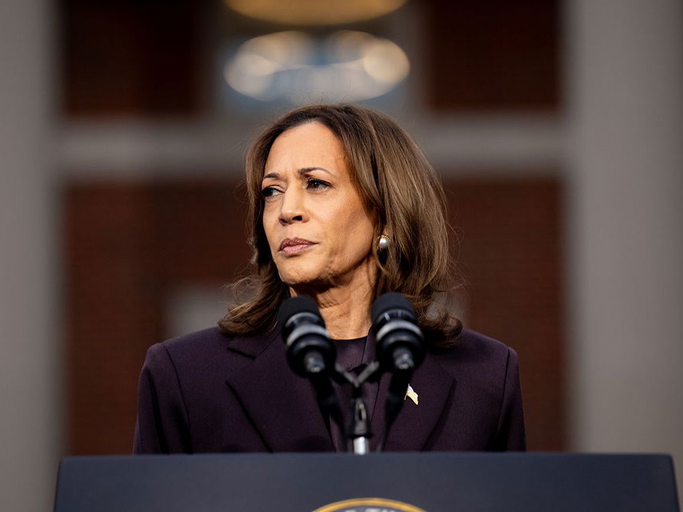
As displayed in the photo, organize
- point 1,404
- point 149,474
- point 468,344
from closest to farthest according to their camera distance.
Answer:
point 149,474
point 468,344
point 1,404

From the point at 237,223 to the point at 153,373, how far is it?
12.8 meters

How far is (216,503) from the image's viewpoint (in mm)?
3403

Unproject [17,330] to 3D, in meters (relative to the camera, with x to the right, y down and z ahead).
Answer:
(-1.88, 0.43, 13.20)

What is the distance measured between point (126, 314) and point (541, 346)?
3200 mm

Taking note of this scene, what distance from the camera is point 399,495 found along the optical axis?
3.38 m

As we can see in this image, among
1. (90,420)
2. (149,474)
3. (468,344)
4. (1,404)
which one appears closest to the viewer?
(149,474)

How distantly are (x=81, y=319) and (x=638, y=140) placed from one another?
570cm

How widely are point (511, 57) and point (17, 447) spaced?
6.78m

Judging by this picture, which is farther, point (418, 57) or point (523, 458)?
point (418, 57)

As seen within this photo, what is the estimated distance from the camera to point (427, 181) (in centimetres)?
528

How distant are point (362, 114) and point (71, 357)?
12475mm

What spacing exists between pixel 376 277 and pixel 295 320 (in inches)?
50.7

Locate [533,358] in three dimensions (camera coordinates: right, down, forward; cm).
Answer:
(147, 78, 1746)

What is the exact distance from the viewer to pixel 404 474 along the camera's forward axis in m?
3.40

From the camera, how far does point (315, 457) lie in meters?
3.41

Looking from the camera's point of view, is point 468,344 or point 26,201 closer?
point 468,344

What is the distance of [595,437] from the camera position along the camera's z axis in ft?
42.3

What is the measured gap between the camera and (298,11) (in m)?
18.8

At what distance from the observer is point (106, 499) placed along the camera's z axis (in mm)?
3446

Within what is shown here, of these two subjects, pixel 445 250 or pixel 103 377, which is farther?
pixel 103 377

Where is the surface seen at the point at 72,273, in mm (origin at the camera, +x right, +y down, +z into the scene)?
(-2089, 139, 17618)

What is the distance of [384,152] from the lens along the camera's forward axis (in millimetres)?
5079
